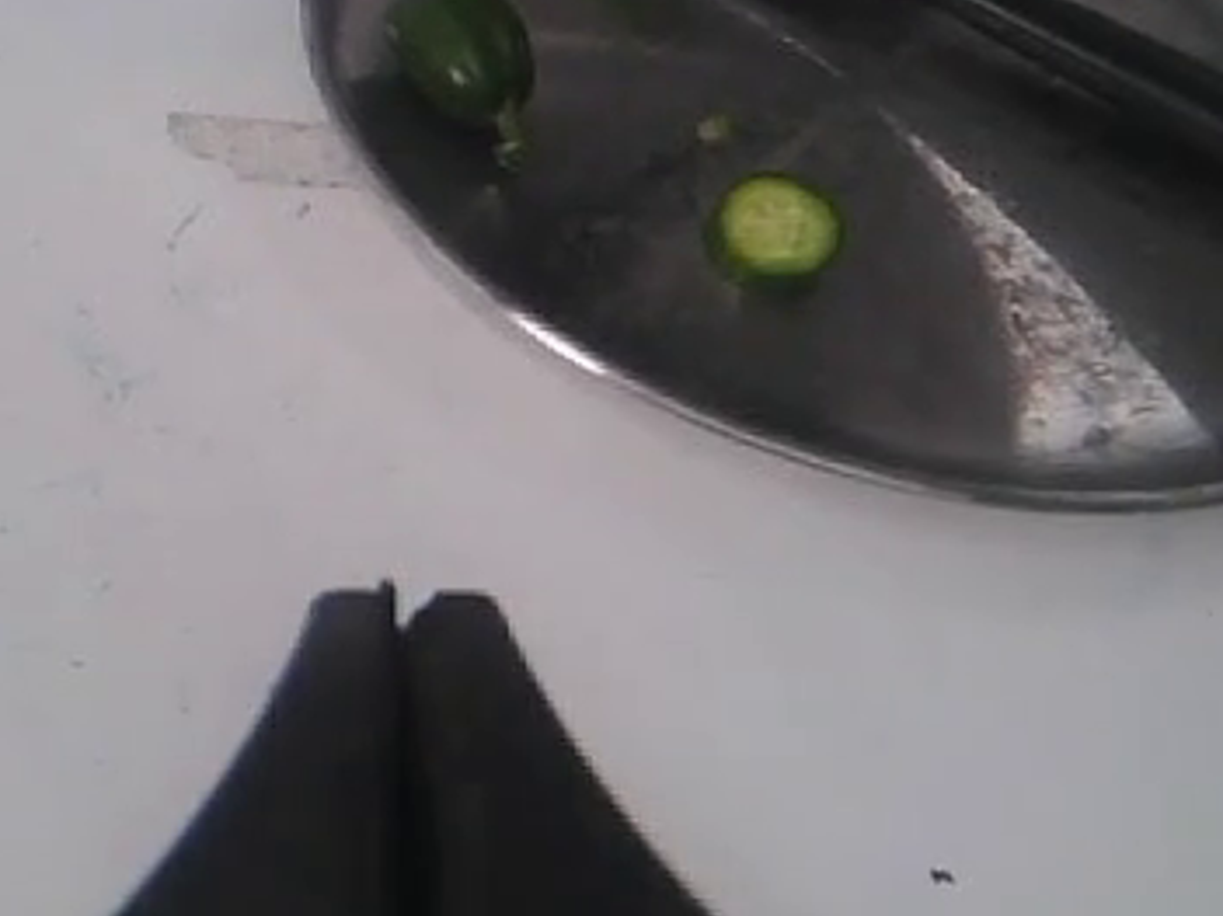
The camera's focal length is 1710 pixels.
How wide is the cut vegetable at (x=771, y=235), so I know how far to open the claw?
2.5cm
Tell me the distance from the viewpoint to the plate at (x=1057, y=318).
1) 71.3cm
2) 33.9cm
2
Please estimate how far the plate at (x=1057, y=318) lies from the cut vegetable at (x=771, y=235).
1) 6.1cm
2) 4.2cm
1
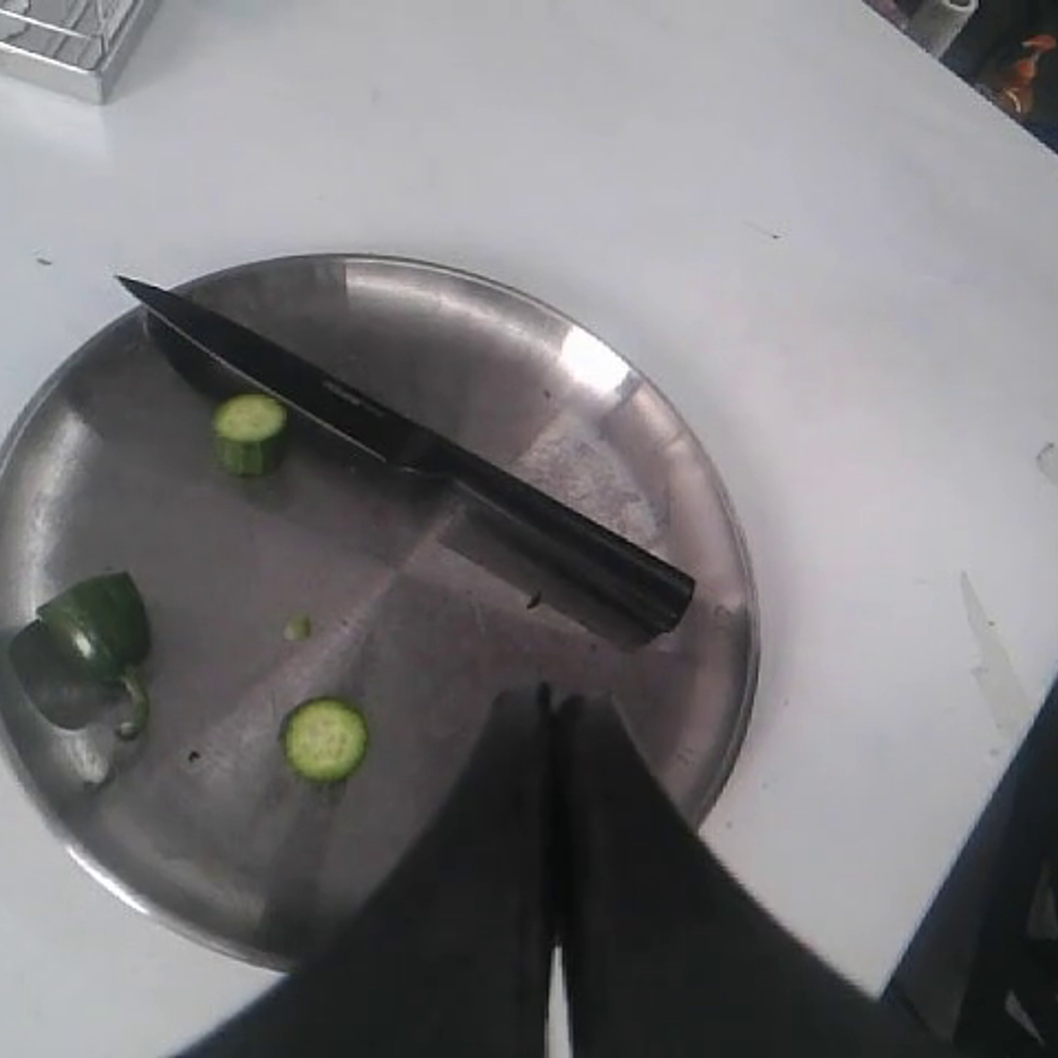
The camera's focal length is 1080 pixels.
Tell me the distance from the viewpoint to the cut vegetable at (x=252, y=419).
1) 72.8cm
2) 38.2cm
2
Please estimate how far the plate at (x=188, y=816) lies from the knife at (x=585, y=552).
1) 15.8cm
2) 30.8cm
1
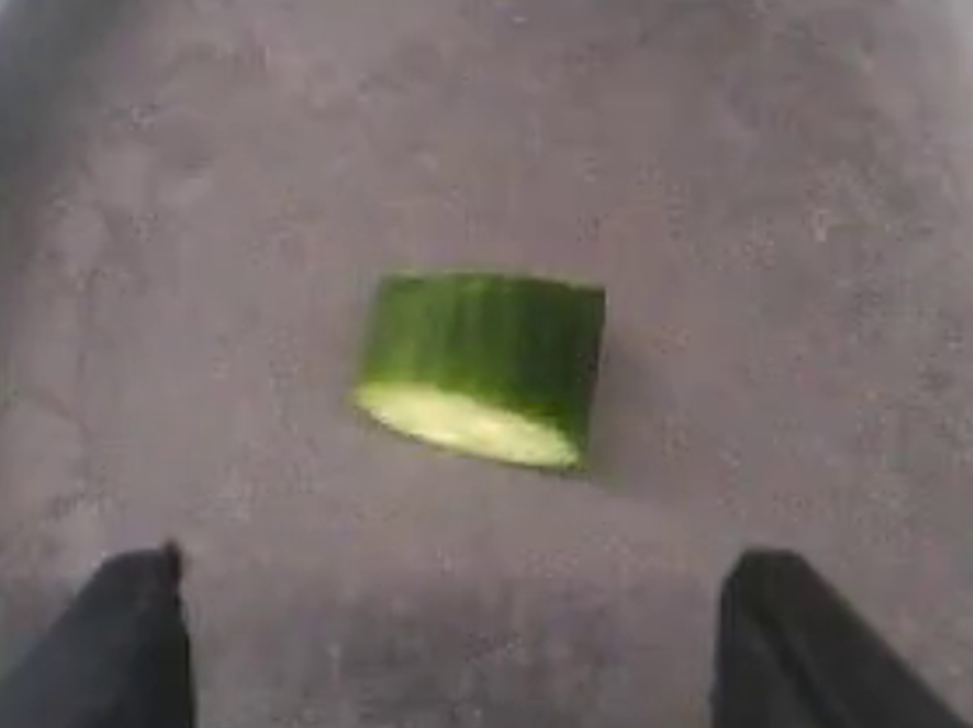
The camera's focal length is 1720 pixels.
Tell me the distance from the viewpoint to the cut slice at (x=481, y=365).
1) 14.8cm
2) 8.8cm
1
